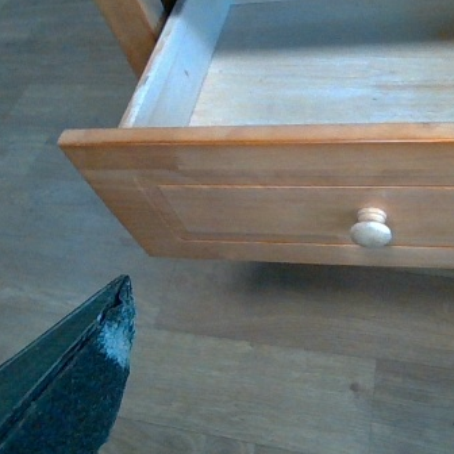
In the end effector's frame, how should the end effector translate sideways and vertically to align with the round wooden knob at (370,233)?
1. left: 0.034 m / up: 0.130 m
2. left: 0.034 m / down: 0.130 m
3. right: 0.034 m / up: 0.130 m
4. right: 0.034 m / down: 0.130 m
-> 4. right: 0.034 m / down: 0.130 m
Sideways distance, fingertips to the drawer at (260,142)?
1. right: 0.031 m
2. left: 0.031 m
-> 2. left: 0.031 m
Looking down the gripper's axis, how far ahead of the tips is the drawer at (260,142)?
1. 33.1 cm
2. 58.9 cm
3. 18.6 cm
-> 3. 18.6 cm
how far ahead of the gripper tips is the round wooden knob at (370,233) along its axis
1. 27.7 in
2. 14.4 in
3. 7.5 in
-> 3. 7.5 in
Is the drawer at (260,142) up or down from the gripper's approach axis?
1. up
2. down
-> 2. down
